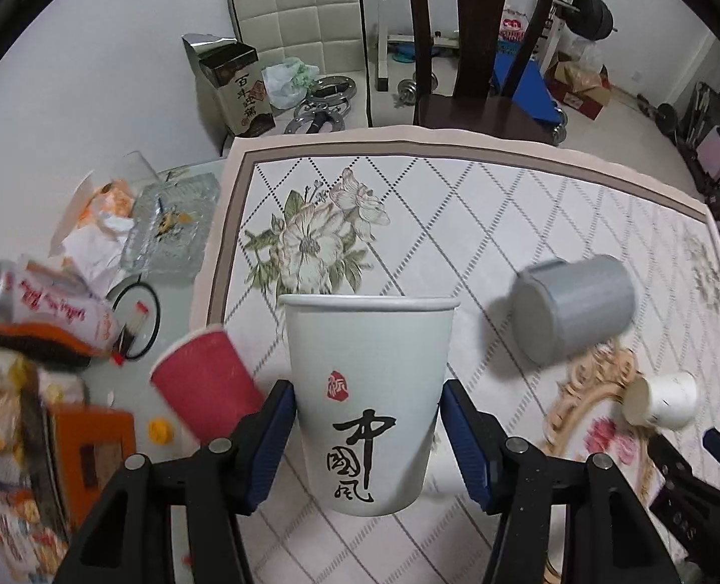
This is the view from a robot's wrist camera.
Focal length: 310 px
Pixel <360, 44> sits 74.9 centimetres from the camera.
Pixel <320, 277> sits 29.7 centimetres from the camera.
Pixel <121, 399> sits 27.4 centimetres from the camera.
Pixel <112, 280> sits 30.1 centimetres from the camera.
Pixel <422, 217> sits 30.9 centimetres from the camera.
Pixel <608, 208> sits 30.4 centimetres from the camera.
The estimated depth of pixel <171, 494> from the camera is 5.7 centimetres.
